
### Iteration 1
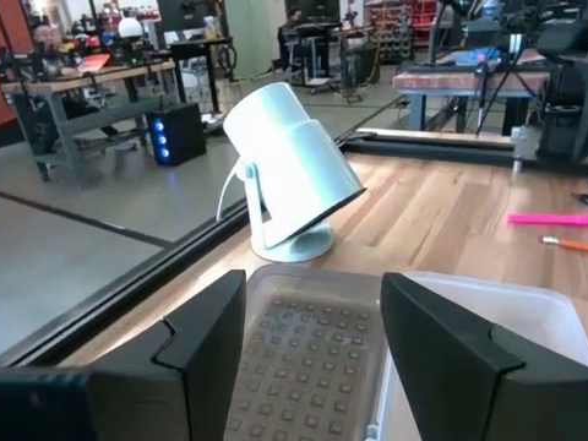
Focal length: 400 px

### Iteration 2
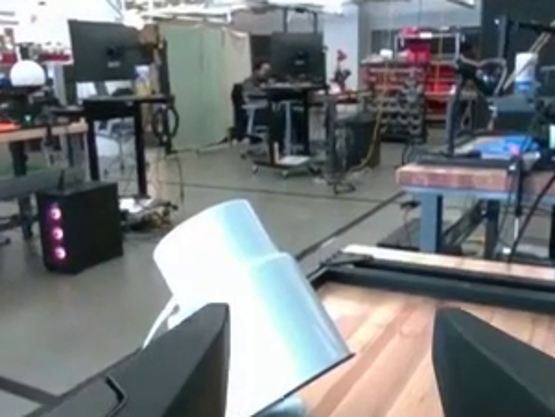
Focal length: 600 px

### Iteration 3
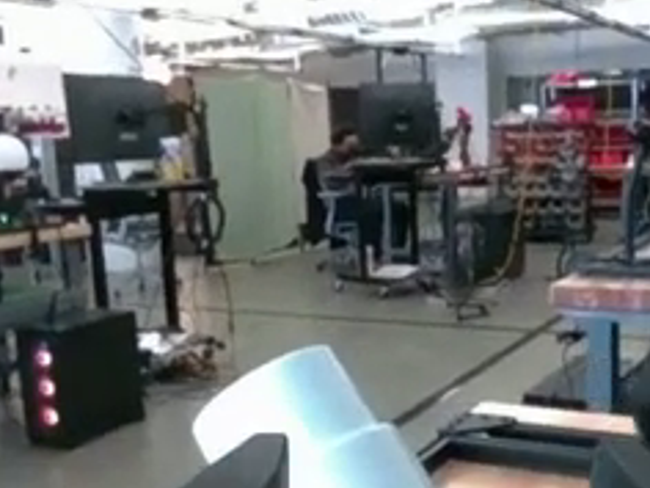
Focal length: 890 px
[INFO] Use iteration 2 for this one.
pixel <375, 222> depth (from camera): 13.8ft
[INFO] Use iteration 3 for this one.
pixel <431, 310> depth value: 18.0ft
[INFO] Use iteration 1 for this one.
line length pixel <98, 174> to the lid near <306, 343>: 13.2ft
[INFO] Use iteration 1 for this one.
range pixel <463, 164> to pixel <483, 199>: 0.5ft
